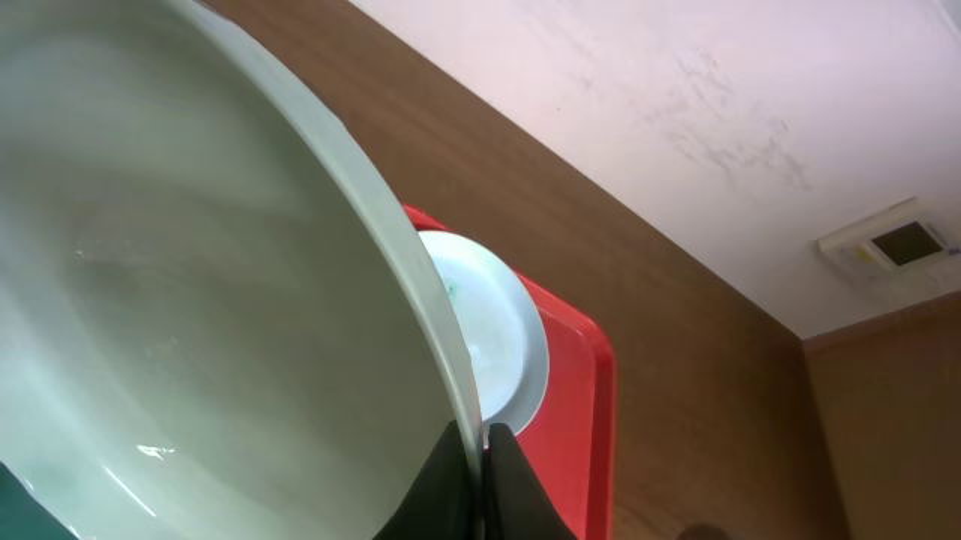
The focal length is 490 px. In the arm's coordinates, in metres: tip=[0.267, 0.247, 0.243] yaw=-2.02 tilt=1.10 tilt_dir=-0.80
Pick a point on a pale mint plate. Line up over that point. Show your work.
Pale mint plate: pixel (179, 300)
Going straight down, the gripper lands at: (409, 468)
Gap right in the picture ≈ -0.058 m
Gap up in the picture ≈ 0.034 m
Picture right, in the arm's axes = (cos(yaw), sin(yaw)) = (cos(-2.02), sin(-2.02)) = (-0.434, -0.901)
Picture up, in the arm's axes = (-sin(yaw), cos(yaw)) = (0.901, -0.434)
Move = gap right × picture right + gap up × picture up = -0.058 × (-0.434, -0.901) + 0.034 × (0.901, -0.434) = (0.056, 0.038) m
Target = tip + move = (0.267, 0.247) + (0.056, 0.038) = (0.323, 0.285) m
Distance to move = √(0.056² + 0.038²) = 0.068 m
Lined up to begin with (within 0.02 m)? 0.068 ≥ 0.02, so no
